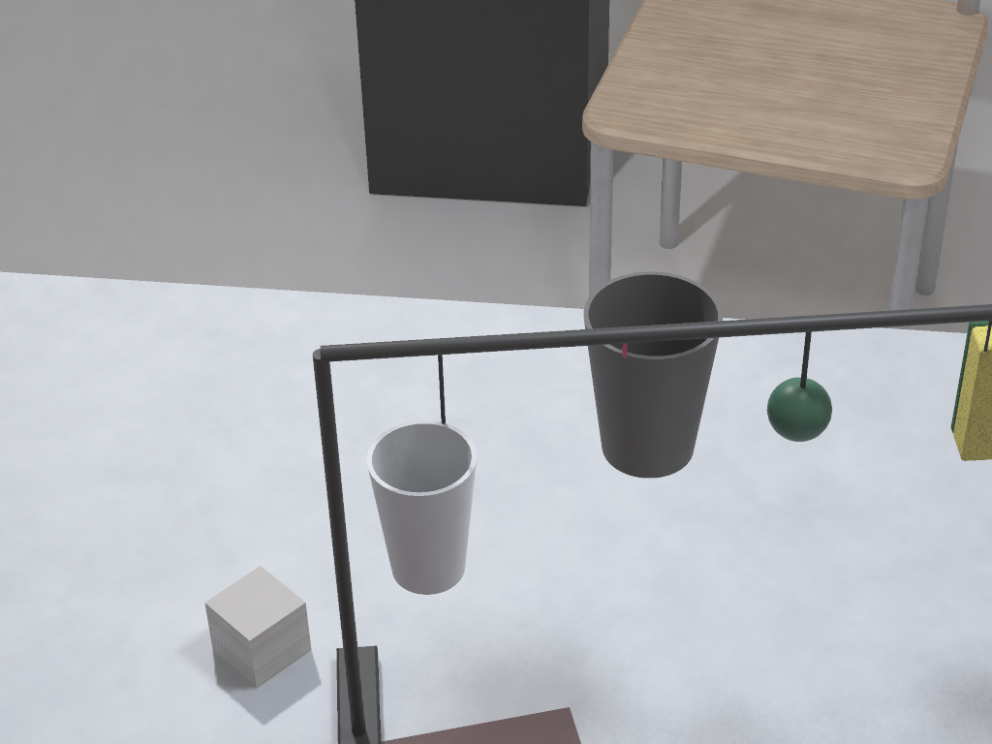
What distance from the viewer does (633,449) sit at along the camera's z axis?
125.1 cm

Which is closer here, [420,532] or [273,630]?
[420,532]

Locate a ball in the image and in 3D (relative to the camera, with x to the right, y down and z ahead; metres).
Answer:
[799,410], at (0.184, 0.023, 1.212)

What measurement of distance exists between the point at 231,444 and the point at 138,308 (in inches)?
8.15

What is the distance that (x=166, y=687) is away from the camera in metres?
1.452

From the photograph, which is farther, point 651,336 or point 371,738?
point 371,738

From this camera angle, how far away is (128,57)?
3395 millimetres

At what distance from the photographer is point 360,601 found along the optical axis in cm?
151.2

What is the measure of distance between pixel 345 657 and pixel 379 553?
0.698 feet

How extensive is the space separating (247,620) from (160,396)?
326 mm

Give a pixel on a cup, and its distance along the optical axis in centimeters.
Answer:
(647, 387), 120.6 centimeters

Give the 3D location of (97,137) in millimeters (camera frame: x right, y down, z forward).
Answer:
(-642, -378, 3215)

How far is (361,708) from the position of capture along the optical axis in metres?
1.379

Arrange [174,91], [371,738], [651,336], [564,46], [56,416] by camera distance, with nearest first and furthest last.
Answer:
[651,336]
[371,738]
[56,416]
[564,46]
[174,91]

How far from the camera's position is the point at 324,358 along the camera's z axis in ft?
3.837

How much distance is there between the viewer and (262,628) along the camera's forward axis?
1.424m

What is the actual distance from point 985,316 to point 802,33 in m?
1.415

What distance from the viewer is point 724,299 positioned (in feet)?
9.404

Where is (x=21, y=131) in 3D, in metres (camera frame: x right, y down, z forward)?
(-0.768, -0.390, 3.232)
